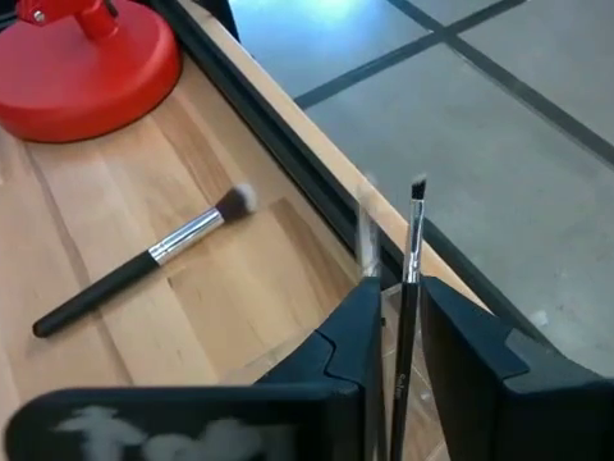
I need to move sideways to line up with the silver ferrule seen at (188,234), and the move is 118 millimetres to the left.
The lateral offset of the brush seen at (234,206) from the gripper fingertips is 92 millimetres to the left.
